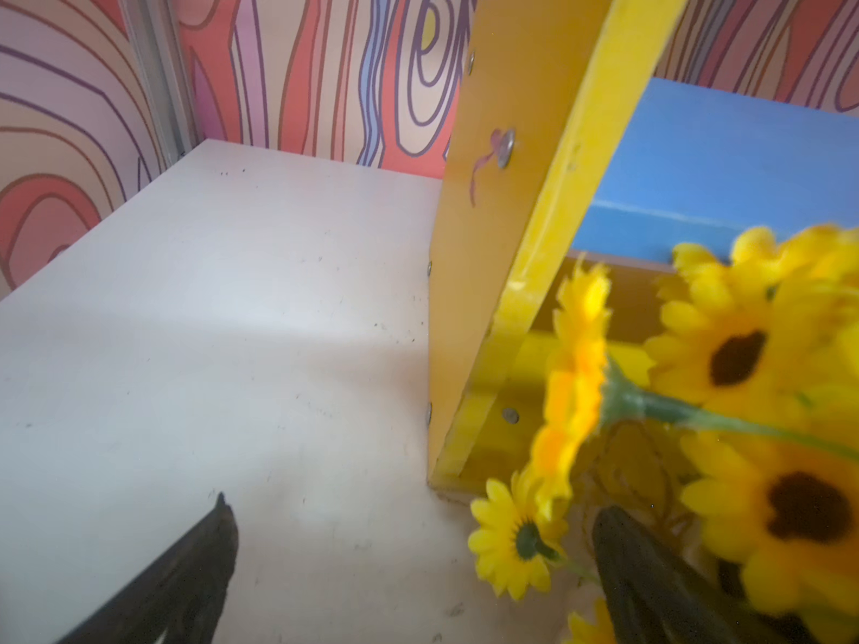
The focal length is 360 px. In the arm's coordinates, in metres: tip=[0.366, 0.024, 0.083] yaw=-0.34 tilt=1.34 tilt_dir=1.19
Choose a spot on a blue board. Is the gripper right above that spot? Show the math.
Blue board: pixel (724, 164)
Going straight down, the gripper lands at: (383, 607)
Error right in the picture ≈ 0.090 m
Error up in the picture ≈ 0.079 m
Picture right, in the arm's axes = (cos(yaw), sin(yaw)) = (cos(-0.34), sin(-0.34)) = (0.943, -0.333)
Picture up, in the arm's axes = (-sin(yaw), cos(yaw)) = (0.333, 0.943)
Move = error right · picture right + error up · picture up = 0.090 · (0.943, -0.333) + 0.079 · (0.333, 0.943) = (0.111, 0.045) m
Goal = tip + move = (0.366, 0.024) + (0.111, 0.045) = (0.477, 0.069) m
Length of the move = √(0.111² + 0.045²) = 0.120 m
Lined up (within 0.02 m)? 0.120 ≥ 0.02, so no
